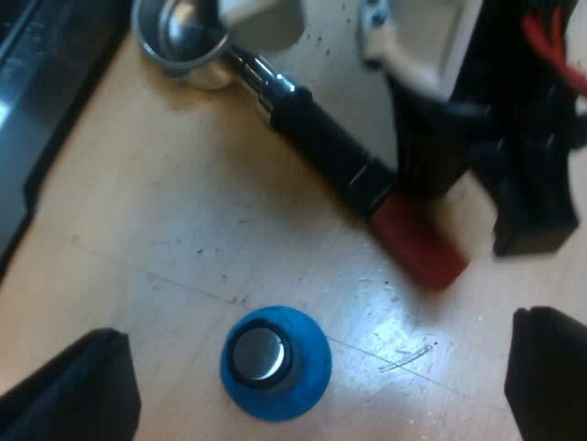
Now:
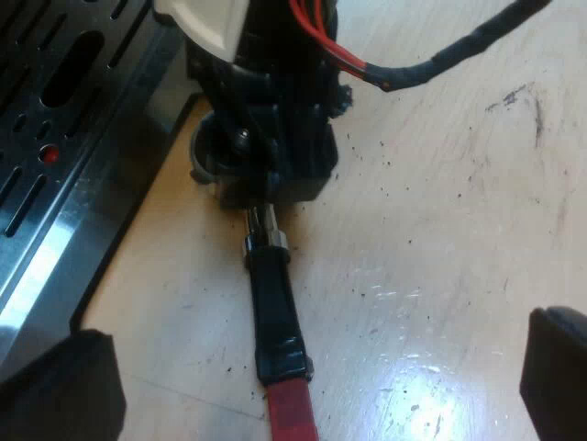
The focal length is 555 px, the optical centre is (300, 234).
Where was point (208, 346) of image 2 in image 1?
[179, 225]
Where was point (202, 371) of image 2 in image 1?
[171, 250]
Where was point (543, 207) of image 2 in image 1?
hidden
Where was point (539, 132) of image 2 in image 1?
hidden
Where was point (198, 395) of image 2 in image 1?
[166, 275]
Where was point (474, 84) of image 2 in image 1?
out of view
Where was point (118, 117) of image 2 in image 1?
out of view
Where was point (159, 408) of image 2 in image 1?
[123, 286]
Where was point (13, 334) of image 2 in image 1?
out of view
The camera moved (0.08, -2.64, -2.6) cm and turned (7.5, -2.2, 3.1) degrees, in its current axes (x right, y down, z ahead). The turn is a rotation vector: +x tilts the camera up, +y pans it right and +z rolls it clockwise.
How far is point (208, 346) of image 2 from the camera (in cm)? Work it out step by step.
In image 1: (179, 225)
Lens distortion: small
Without the rotation = (179, 225) rotated by (-7.5, 2.2, -3.1) degrees = (202, 304)
Parallax in y = 304 - 346 = -42 px
Pixels from centre = 304 - 234 = 70 px
Depth = (focal length * move down - pixels from centre * move ahead) / parallax = (555 * (-2.64) - 70 * (-2.6)) / (-42) = (-1465.2 - (-182)) / (-42) = -1283.2 / (-42) = 30.6 cm
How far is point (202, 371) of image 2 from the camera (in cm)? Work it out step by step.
In image 1: (171, 250)
Lens distortion: small
Without the rotation = (171, 250) rotated by (-7.5, 2.2, -3.1) degrees = (195, 329)
Parallax in y = 329 - 371 = -42 px
Pixels from centre = 329 - 234 = 95 px
Depth = (focal length * move down - pixels from centre * move ahead) / parallax = (555 * (-2.64) - 95 * (-2.6)) / (-42) = (-1465.2 - (-247)) / (-42) = -1218.2 / (-42) = 29.0 cm
